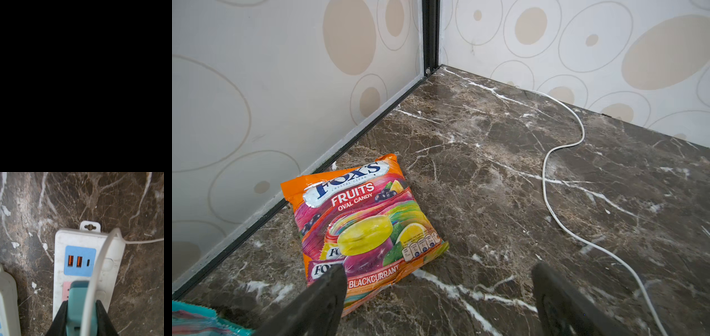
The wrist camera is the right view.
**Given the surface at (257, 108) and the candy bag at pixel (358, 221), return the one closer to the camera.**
Pretty sure it's the candy bag at pixel (358, 221).

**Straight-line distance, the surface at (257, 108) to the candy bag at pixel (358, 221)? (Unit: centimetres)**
I'd say 18.6cm.

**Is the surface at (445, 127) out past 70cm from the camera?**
Nope

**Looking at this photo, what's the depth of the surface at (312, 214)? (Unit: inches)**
About 7.8in from the camera.

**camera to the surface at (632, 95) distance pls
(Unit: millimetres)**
Somewhere near 364mm.

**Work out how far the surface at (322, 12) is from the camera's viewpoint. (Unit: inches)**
9.9in or so.

